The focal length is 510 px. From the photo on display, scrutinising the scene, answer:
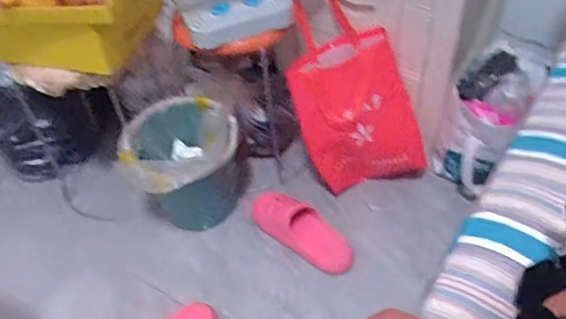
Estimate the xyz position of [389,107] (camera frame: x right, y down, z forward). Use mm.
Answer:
(241, -117, 1152)

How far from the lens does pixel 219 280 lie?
45.52 inches

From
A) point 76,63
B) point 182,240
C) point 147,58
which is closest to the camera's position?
point 76,63

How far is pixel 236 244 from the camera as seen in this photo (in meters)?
1.183

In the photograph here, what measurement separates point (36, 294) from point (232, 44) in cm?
72.0

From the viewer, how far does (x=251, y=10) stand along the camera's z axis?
1088 millimetres

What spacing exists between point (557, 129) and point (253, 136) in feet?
2.576

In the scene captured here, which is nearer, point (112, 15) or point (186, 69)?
point (112, 15)

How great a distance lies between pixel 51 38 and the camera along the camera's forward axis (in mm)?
1028

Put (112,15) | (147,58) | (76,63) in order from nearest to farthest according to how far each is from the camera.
(112,15)
(76,63)
(147,58)

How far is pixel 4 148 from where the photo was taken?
142.8 centimetres

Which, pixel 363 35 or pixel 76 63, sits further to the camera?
pixel 363 35

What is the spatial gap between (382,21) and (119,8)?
0.621 meters

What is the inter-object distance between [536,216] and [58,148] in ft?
3.899

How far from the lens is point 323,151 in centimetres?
120.2

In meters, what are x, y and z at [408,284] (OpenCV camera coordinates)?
(0.267, 0.267, 1.089)

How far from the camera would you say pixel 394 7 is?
3.999 ft

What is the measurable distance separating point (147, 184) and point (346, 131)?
44.4 centimetres

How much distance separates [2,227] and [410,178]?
1.122 meters

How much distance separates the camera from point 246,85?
1.450 meters

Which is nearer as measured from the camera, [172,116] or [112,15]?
[112,15]

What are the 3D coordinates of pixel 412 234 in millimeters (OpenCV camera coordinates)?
(299, 173, 1179)

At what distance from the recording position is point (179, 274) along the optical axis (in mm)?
1166
